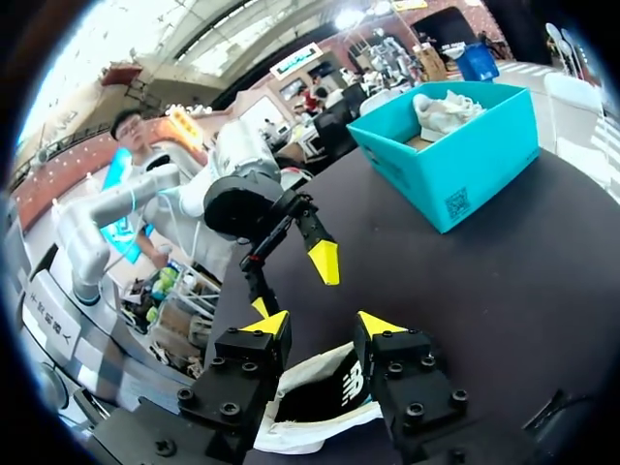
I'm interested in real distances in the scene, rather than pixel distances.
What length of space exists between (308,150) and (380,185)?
216.5 cm

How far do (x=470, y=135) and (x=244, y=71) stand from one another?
7.821m

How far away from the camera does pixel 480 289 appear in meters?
0.190

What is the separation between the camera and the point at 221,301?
58.8 centimetres

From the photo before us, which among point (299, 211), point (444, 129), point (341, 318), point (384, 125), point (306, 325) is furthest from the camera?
point (384, 125)

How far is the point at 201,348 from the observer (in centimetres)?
158.8

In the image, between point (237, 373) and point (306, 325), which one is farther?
point (306, 325)

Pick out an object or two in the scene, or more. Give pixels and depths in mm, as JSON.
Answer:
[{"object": "square scan code", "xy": [455, 202], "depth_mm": 243}]

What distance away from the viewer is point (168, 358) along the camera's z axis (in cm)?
146.5

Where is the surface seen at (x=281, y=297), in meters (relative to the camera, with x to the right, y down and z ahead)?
(-0.090, 0.128, 0.420)

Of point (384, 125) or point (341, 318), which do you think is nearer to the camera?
point (341, 318)

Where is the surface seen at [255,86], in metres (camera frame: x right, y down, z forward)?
(-2.299, -5.109, 5.192)

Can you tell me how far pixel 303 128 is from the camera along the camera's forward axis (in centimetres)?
251.8

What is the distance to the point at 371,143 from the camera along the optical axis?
1.215 feet

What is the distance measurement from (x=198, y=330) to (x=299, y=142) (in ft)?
7.958

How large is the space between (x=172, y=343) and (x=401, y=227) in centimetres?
229.3

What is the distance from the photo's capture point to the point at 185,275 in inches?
70.88

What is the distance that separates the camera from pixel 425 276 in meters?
0.256
